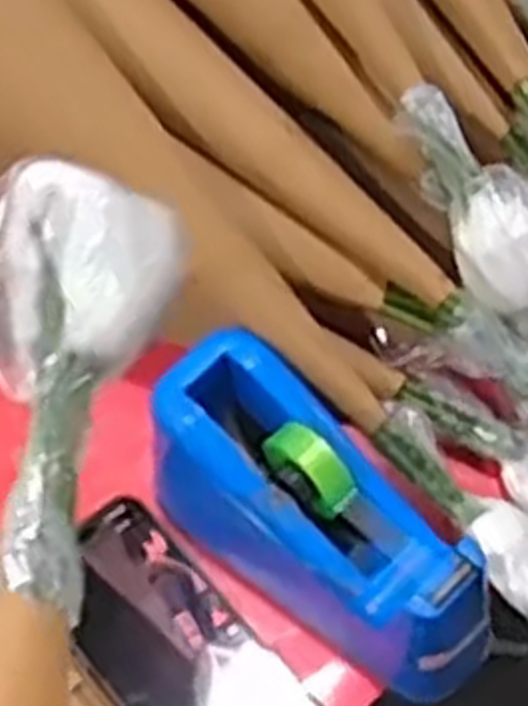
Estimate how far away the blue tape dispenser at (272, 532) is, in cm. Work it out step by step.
Endpoints: (162, 374), (473, 674)
Real size ≈ 22.2 cm
Size in pixels = sqrt((473 - 162)^2 + (674 - 374)^2) = 432 px
Focal length ≈ 1360 px
Depth = focal length * real size / size in pixels = 1360 * 22.2 / 432 = 69.9 cm
